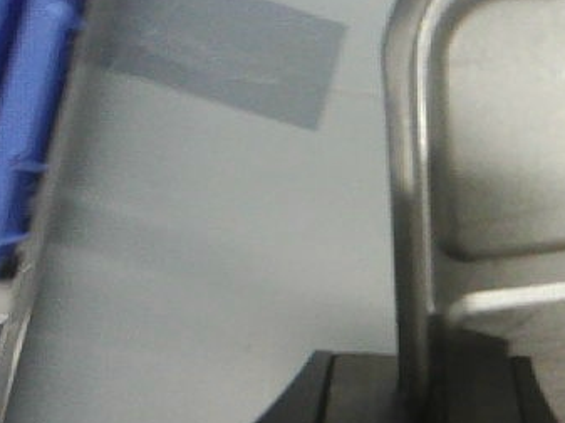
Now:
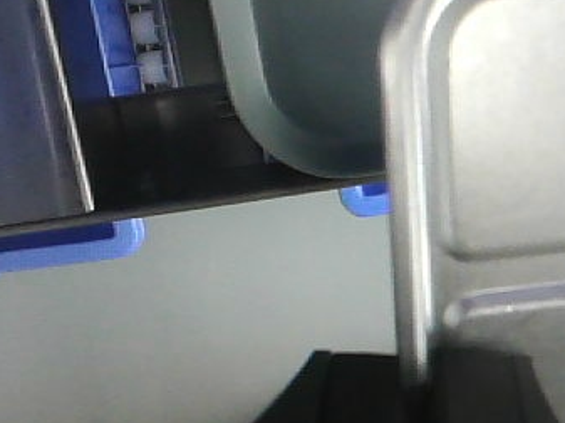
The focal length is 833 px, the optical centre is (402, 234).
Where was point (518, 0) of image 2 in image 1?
[511, 0]
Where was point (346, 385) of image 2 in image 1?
on the gripper
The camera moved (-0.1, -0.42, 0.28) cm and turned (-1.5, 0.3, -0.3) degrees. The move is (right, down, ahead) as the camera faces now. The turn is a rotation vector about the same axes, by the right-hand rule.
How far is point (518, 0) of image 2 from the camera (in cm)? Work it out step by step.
Same point in image 1: (511, 0)
Lens distortion: small
With the camera's turn undone = (511, 0) rotated by (1.5, -0.3, 0.3) degrees = (509, -23)
Shift in y = -23 - 0 = -23 px
Pixels from centre = -23 - 234 = -257 px
Depth = (focal length * move down - pixels from centre * move ahead) / shift = (833 * (-0.42) - (-257) * 0.28) / (-23) = (-349.86 - (-71.96)) / (-23) = -277.9 / (-23) = 12.1 cm
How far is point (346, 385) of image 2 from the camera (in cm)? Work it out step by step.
Same point in image 1: it moves with the camera, so can't triangulate
Estimated depth: about 10.4 cm
